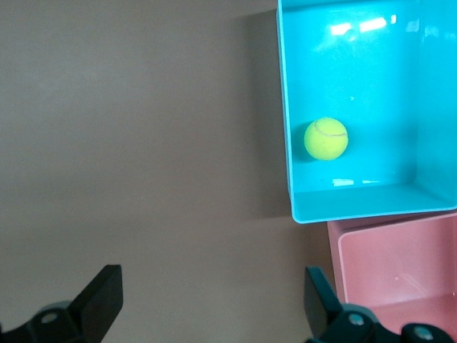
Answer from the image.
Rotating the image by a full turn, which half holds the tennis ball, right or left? Right
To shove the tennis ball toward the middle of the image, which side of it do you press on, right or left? Right
